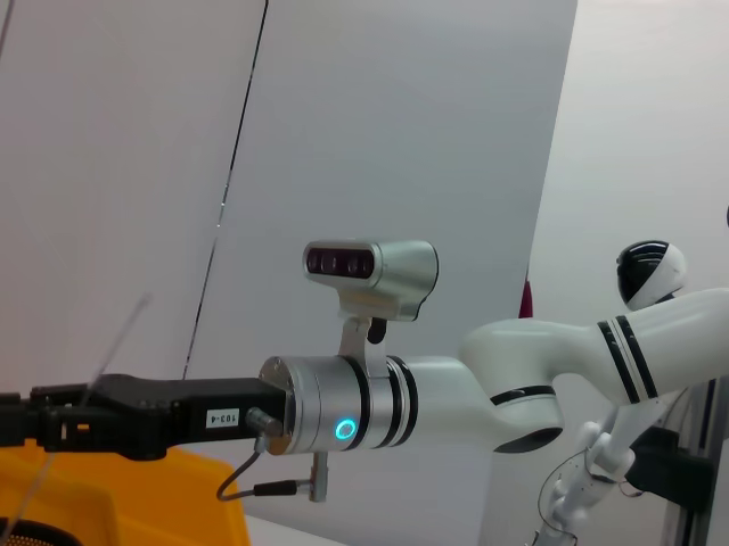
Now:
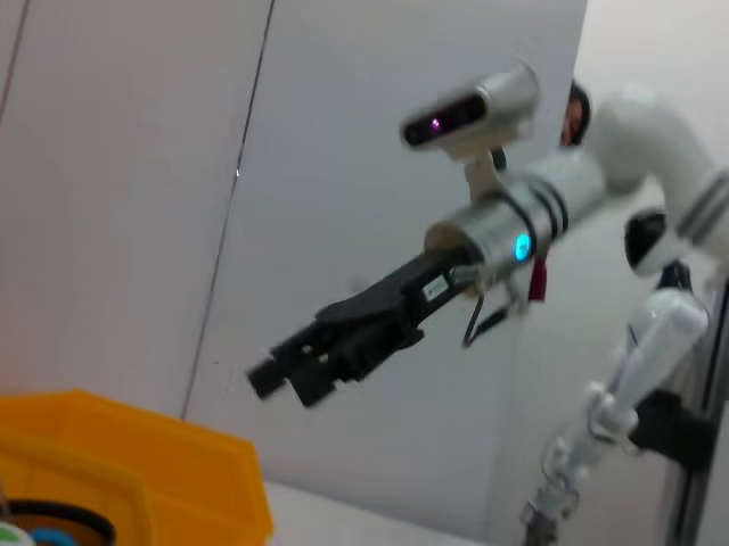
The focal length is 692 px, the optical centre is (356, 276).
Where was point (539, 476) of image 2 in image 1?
[536, 519]
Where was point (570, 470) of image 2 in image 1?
[567, 512]
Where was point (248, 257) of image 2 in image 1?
[237, 286]
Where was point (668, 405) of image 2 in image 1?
[665, 441]
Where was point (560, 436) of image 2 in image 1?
[557, 478]
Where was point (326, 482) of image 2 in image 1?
[313, 518]
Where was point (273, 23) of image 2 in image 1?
[264, 55]
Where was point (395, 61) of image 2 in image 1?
[385, 93]
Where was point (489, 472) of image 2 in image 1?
[481, 507]
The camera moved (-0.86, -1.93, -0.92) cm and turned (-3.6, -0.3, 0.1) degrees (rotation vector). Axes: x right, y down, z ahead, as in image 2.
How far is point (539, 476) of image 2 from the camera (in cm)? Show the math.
Match in image 1: (536, 519)
Lens distortion: small
Without the rotation = (536, 519) rotated by (3.6, 0.3, -0.1) degrees = (537, 471)
Shift in y = 471 - 476 = -5 px, too small to triangulate
Depth ≈ 228.9 cm
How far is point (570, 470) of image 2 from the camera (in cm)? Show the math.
Match in image 1: (567, 512)
Lens distortion: small
Without the rotation = (567, 512) rotated by (3.6, 0.3, -0.1) degrees = (567, 464)
Shift in y = 464 - 470 = -6 px, too small to triangulate
Depth ≈ 186.4 cm
